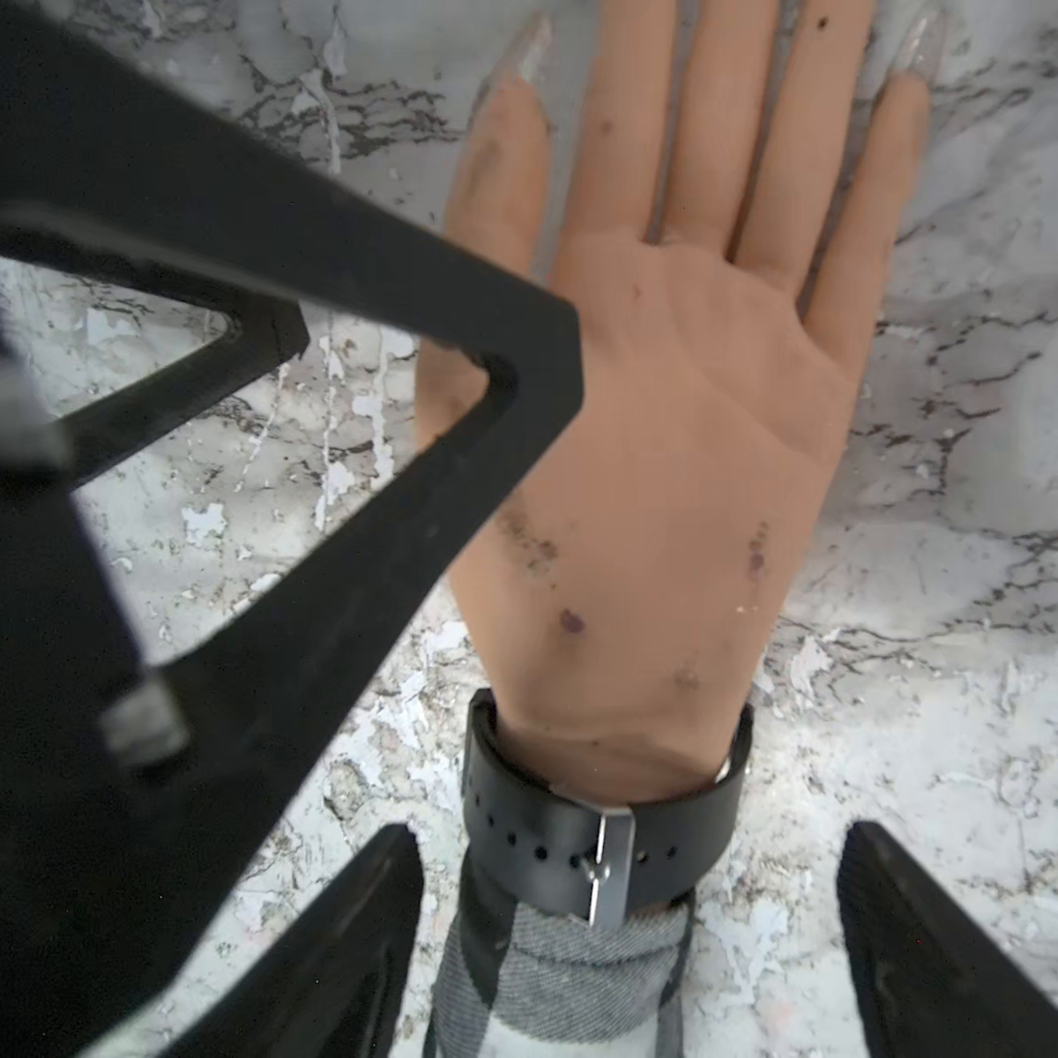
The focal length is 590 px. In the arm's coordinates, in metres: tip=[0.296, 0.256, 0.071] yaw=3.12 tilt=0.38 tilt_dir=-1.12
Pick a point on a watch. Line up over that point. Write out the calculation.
Watch: pixel (588, 861)
Spot straight below the gripper: (633, 800)
Error right in the image ≈ -0.008 m
Error up in the image ≈ -0.009 m
Image right, in the arm's axes = (cos(yaw), sin(yaw)) = (cos(3.12), sin(3.12)) = (-1.000, 0.022)
Image up, in the arm's axes = (-sin(yaw), cos(yaw)) = (-0.022, -1.000)
Move = error right * image right + error up * image up = -0.008 * (-1.000, 0.022) + (-0.009) * (-0.022, -1.000) = (0.008, 0.009) m
Target = tip + move = (0.296, 0.256) + (0.008, 0.009) = (0.304, 0.265) m
Length of the move = sqrt(0.008^2 + 0.009^2) = 0.012 m
Already lined up (within 0.02 m)? 0.012 < 0.02, so yes
